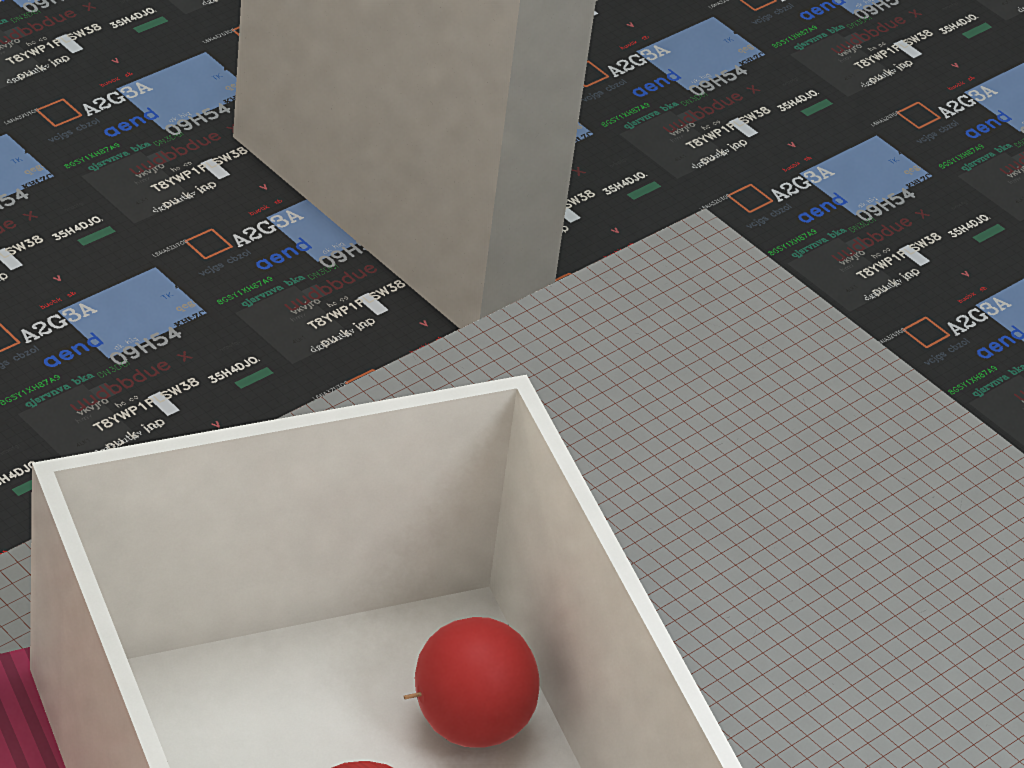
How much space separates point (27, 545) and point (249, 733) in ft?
0.680

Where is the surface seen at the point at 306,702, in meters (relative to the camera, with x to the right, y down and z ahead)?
(-0.123, 0.190, 2.009)

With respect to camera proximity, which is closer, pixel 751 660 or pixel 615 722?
pixel 615 722

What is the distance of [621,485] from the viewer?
2.184 meters

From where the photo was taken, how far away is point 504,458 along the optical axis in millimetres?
2023

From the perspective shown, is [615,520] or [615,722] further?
[615,520]

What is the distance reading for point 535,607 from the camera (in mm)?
2021

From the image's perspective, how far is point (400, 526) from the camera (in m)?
2.030

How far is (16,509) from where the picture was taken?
3370 millimetres

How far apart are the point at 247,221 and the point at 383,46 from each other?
0.311 metres

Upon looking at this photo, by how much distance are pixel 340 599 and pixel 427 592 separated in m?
0.058

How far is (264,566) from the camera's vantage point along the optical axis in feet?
6.594

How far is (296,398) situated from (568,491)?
1.623 metres

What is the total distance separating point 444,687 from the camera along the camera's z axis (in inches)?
76.78

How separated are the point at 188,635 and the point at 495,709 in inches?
8.03

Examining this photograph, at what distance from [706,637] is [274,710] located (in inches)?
10.97

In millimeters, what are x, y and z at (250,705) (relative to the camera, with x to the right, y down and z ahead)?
(-155, 191, 2003)

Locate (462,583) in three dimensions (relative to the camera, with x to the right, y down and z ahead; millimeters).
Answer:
(-31, 124, 2086)

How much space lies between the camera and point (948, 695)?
207.4cm

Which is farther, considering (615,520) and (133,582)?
(615,520)

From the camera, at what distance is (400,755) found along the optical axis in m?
1.986
